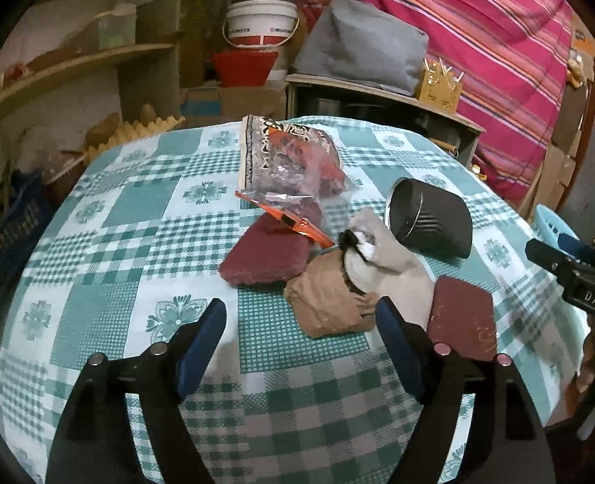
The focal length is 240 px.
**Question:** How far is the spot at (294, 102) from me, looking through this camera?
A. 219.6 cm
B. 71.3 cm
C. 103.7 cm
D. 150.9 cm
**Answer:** B

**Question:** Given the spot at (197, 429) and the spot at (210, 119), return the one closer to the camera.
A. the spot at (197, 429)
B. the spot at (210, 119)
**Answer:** A

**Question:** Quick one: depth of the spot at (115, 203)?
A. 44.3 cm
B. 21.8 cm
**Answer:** B

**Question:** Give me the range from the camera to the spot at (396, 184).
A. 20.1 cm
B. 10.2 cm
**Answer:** A

